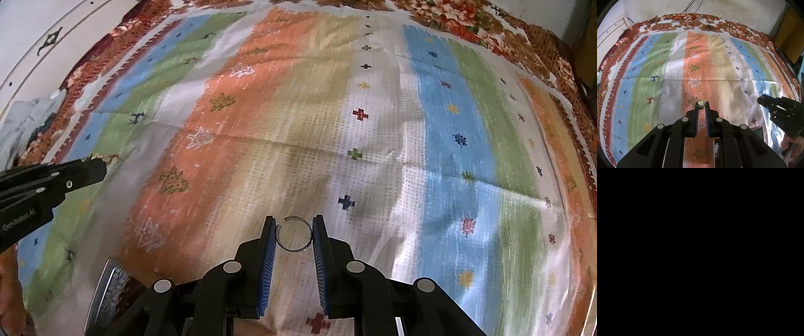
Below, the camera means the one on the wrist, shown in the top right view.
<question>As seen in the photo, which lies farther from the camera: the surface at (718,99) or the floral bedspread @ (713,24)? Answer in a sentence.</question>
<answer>Comparing how far the surface at (718,99) and the floral bedspread @ (713,24) are from the camera, the farther is the floral bedspread @ (713,24).</answer>
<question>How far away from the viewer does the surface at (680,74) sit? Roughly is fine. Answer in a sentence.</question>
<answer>The z-distance from the camera to the surface at (680,74) is 270 millimeters.</answer>
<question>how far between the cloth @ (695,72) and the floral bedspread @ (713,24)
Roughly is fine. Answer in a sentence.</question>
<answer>The real-world distance between the cloth @ (695,72) and the floral bedspread @ (713,24) is approximately 610 millimeters.</answer>
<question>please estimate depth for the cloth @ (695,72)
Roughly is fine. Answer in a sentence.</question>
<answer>By my estimate, the cloth @ (695,72) is 287 millimeters from the camera.</answer>
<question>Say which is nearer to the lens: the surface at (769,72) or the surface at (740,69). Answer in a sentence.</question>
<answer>Between the surface at (769,72) and the surface at (740,69), the one more in the foreground is the surface at (740,69).</answer>
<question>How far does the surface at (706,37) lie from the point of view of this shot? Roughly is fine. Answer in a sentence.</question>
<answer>The surface at (706,37) appears at a camera distance of 442 millimeters.</answer>
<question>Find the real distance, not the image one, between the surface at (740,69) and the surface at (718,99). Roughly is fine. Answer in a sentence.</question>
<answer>A string stretched from the surface at (740,69) to the surface at (718,99) would measure 188 millimeters.</answer>
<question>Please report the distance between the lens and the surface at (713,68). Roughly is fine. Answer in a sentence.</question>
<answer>The surface at (713,68) sits 309 millimeters from the camera.</answer>
